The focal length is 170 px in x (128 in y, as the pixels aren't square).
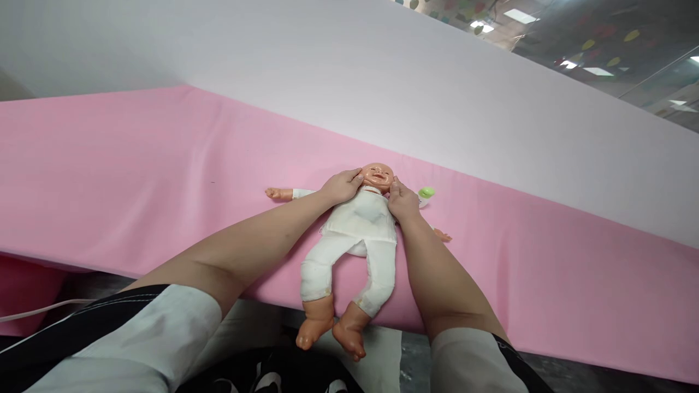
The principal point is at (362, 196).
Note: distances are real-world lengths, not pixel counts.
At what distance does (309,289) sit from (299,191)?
26.0 cm

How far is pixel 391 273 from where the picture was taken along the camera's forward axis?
0.975 feet

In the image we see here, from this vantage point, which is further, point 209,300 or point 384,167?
point 384,167

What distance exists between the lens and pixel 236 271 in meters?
0.22

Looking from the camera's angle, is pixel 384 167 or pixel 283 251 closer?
pixel 283 251

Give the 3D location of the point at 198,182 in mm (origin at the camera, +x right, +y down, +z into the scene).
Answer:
(-377, -44, 390)

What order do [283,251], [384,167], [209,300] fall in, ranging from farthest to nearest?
[384,167]
[283,251]
[209,300]

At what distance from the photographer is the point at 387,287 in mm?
281

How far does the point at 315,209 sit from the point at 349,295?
0.690 feet

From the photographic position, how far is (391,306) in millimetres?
313

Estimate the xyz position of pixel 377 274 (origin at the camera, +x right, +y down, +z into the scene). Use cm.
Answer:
(2.4, 17.4, 28.9)

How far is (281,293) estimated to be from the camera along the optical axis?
28.3cm

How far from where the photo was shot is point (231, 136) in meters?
0.55

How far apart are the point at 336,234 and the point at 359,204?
10.0cm

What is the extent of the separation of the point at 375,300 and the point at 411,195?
10.84 inches

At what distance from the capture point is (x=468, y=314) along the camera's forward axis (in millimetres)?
256

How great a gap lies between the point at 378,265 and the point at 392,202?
7.20 inches

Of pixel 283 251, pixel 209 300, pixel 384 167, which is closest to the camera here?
pixel 209 300

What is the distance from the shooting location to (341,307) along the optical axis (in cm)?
28.4

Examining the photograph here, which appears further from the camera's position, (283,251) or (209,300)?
(283,251)

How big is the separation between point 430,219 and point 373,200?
10.55 inches

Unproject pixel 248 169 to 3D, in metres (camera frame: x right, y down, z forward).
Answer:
(-0.308, -0.099, 0.456)

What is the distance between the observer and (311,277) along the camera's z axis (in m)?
0.26
